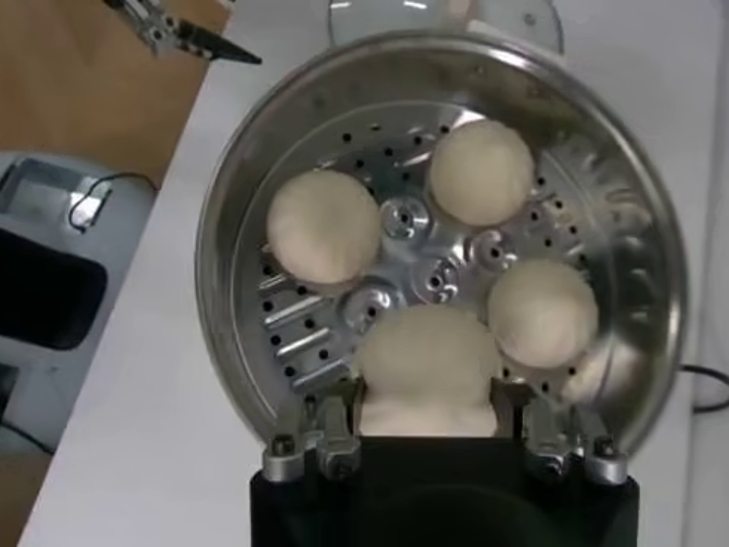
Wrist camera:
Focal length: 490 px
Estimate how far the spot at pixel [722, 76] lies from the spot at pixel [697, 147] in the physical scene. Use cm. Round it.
roughly 12 centimeters
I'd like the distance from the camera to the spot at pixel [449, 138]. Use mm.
331 millimeters, roughly.
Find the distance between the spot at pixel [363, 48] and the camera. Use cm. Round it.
Its depth is about 30 centimeters.
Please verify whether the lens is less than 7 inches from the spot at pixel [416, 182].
No
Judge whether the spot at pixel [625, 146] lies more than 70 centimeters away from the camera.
No
